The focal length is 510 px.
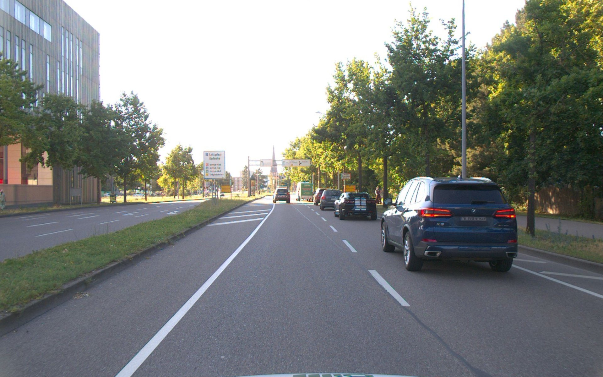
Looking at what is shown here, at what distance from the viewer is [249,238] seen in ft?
50.6

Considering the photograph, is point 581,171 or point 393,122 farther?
point 393,122

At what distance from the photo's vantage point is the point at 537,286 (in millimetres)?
8192

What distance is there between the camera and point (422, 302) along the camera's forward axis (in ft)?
22.6

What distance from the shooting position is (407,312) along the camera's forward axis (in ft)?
21.0

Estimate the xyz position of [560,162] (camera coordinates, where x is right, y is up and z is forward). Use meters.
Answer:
(11.18, 0.97, 22.34)

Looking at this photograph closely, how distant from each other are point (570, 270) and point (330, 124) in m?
44.8

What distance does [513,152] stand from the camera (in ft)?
87.7

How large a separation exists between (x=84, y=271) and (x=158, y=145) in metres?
59.8

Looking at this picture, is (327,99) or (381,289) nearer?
(381,289)

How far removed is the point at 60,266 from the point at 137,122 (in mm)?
57651

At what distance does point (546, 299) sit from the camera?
721 cm

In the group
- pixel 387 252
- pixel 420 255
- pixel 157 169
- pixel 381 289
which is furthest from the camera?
pixel 157 169

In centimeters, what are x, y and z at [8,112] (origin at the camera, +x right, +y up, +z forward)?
(-1926, 450, 3280)

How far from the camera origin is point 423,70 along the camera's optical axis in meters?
23.8

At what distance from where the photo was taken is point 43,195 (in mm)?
55475

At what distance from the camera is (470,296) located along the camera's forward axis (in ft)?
24.0

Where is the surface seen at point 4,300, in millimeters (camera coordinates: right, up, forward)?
(-3453, -1255, 5792)

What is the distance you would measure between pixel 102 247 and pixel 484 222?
24.4 feet

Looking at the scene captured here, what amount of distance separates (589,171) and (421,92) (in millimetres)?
7952

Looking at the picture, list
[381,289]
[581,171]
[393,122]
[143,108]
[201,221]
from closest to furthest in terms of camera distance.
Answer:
[381,289], [201,221], [581,171], [393,122], [143,108]

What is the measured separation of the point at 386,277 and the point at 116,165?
53.2 metres

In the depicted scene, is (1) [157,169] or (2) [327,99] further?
(1) [157,169]
